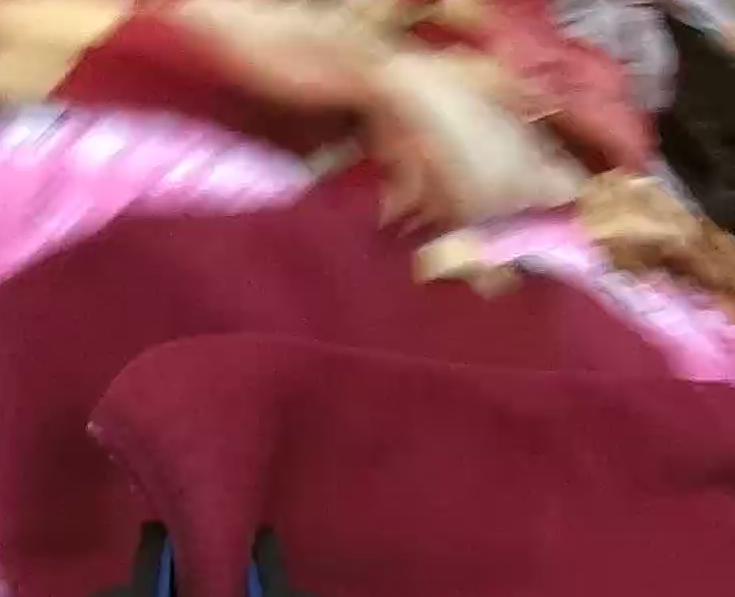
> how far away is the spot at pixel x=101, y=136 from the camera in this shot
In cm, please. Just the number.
24.8
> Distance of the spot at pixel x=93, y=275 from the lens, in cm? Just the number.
19.1
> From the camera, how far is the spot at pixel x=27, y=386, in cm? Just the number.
15.9
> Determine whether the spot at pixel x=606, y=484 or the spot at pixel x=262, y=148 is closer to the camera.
spot at pixel x=606, y=484
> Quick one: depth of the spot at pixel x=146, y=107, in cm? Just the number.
26.5
